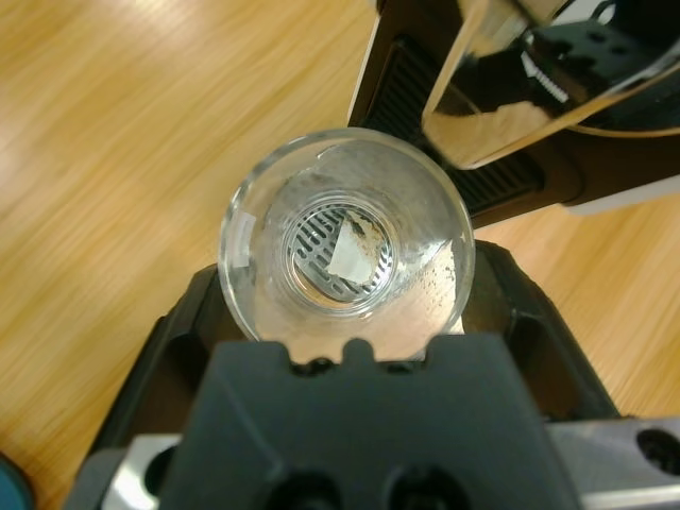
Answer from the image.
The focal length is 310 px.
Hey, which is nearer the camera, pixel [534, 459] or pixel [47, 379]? Pixel [534, 459] and pixel [47, 379] differ in depth, and the closer of them is pixel [534, 459].
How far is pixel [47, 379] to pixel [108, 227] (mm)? From pixel [47, 379] to pixel [108, 227] it is 91 millimeters.
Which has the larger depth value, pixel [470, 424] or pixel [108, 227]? Seen from the camera, of pixel [470, 424] and pixel [108, 227] the further one is pixel [108, 227].
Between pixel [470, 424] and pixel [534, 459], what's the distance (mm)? The segment joining pixel [470, 424] and pixel [534, 459] has a length of 8 millimeters.
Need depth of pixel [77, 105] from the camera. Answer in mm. Pixel [77, 105] appears at a camera distance of 183 millimeters.
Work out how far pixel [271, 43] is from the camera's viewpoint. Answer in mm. Pixel [271, 43] has a depth from the camera of 205 millimeters.
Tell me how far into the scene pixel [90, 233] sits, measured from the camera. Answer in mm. Pixel [90, 233] is at a depth of 181 millimeters.
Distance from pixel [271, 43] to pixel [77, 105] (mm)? The distance of pixel [77, 105] from pixel [271, 43] is about 124 millimeters.
